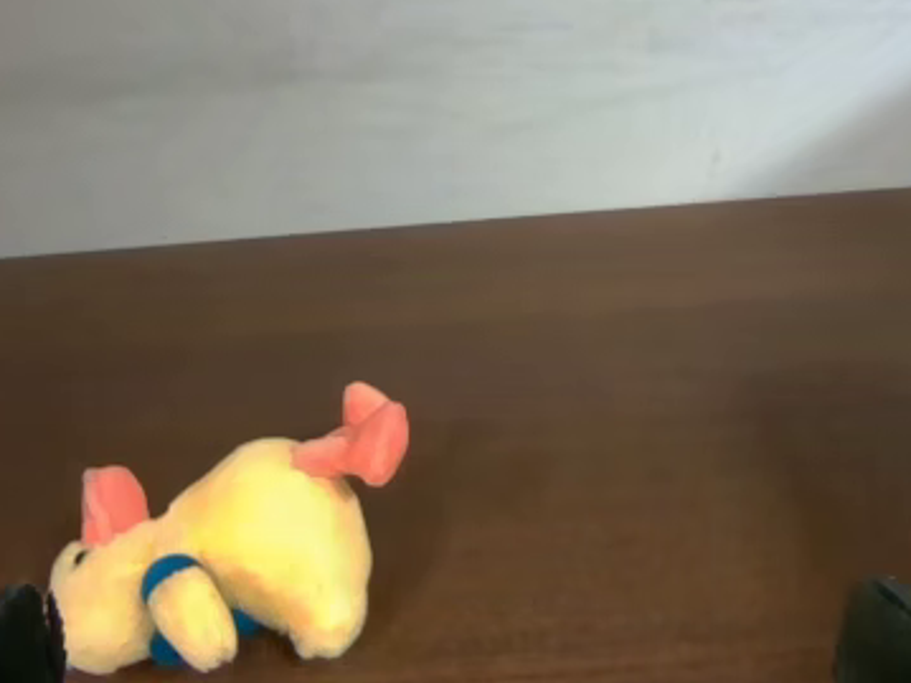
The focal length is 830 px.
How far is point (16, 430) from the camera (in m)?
0.443
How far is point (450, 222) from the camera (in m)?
0.625
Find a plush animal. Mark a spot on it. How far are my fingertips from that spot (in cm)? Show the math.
Where the fingertips would meet: pixel (447, 624), depth ≈ 9.5 cm
Plush animal: pixel (252, 559), depth ≈ 28.3 cm
Ahead = object depth - fingertip depth = 28.3 - 9.5 = 18.8 cm
Right of the fingertips ≈ -6.9 cm
Down from the fingertips ≈ 4.4 cm
Distance = √(ahead² + right² + down²) = √(18.8² + (-6.9)² + 4.4²) = 20.5 cm
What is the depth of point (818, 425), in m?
0.380
